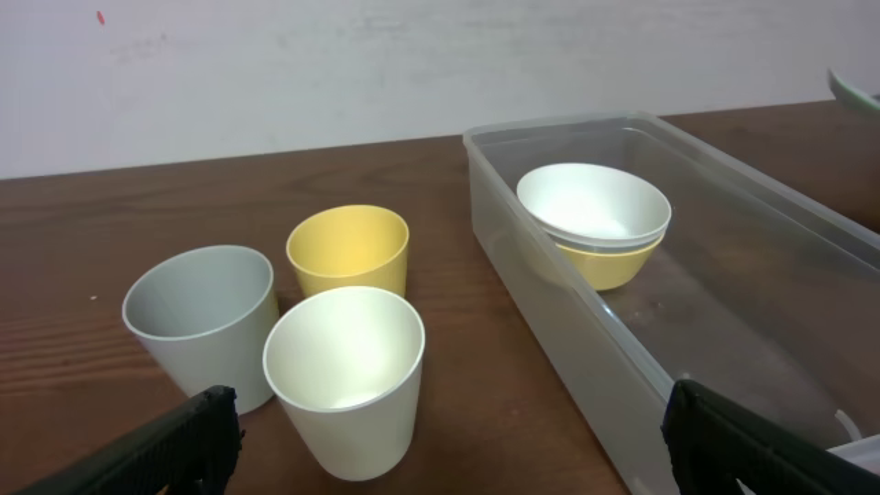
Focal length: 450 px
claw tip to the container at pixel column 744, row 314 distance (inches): 13.2
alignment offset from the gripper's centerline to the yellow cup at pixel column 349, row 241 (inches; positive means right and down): (-2.6, 2.5)
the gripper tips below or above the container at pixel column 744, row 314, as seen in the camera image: below
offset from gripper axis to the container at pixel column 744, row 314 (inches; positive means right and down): (9.1, 4.8)
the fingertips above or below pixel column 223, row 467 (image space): above
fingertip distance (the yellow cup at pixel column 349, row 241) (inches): 9.2
